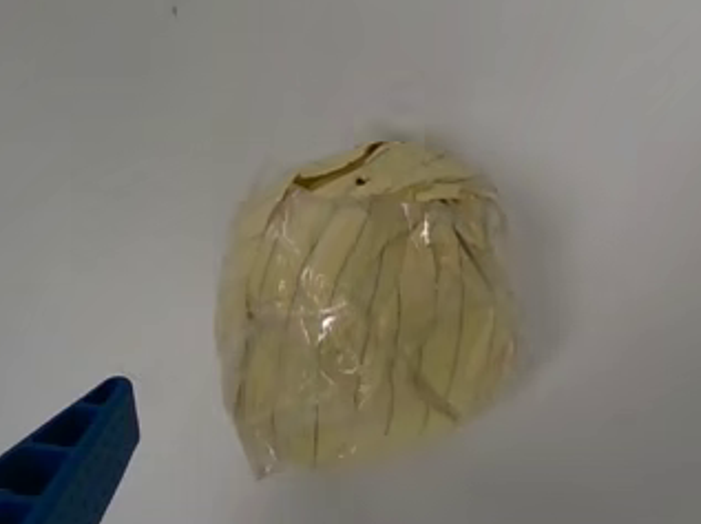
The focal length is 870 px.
- I'm curious how wide the trash near (372, 301) is. Report lengths in inches.
- approximately 2.3 inches
